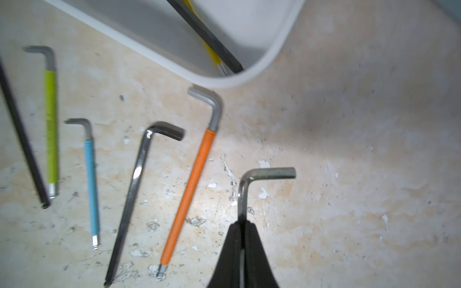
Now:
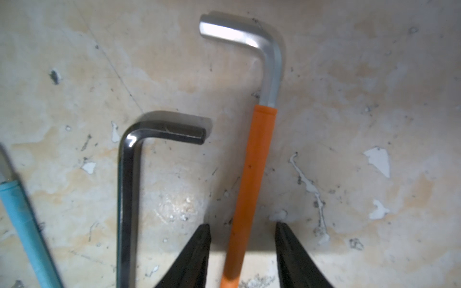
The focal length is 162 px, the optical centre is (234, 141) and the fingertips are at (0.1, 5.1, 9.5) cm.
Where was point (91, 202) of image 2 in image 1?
[123, 158]
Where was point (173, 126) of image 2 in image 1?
[169, 130]
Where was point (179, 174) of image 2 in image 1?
[167, 153]
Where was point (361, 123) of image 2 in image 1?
[257, 146]
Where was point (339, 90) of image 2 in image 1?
[248, 129]
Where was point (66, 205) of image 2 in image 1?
[111, 157]
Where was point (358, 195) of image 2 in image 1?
[253, 183]
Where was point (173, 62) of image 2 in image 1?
[175, 101]
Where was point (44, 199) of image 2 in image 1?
[101, 152]
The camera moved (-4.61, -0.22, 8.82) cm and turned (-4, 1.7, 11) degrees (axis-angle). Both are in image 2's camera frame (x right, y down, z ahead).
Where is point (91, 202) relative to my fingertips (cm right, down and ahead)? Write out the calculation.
Same point in image 1: (123, 158)
Lens distortion: small, but non-square pixels can throw off triangulation
Estimated depth ≈ 8.9 cm
Right of the camera ≈ -7.9 cm
Down from the camera ≈ 3.1 cm
Offset = (right, down, depth) - fingertips = (-7.9, 3.1, 8.9) - (0.1, 5.1, 9.5) = (-8.0, -2.0, -0.6) cm
If I closed now, would that point be between the fingertips? no
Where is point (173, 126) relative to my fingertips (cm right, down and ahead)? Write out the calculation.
Same point in image 1: (169, 130)
Lens distortion: small
With the camera's turn undone = (169, 130) rotated by (4, -1.7, -11) degrees = (161, 132)
Shift in x = 161 - 173 = -12 px
Pixels from centre = 161 - 234 = -73 px
Depth = (focal length · move right - pixels from centre · move ahead) / shift = (162 · (-4.61) - (-73) · 8.82) / (-12) = (-746.82 - (-643.86)) / (-12) = -102.96 / (-12) = 8.6 cm
Right of the camera = (x - centre x) · depth / focal length = (173 - 234) · 8.6 / 162 = -3.2 cm
Down from the camera = (y - centre y) · depth / focal length = (126 - 141) · 8.6 / 162 = -0.8 cm
Offset = (right, down, depth) - fingertips = (-3.2, -0.8, 8.6) - (0.1, 5.1, 9.5) = (-3.3, -5.9, -0.9) cm
If I closed now, would that point be between the fingertips? no
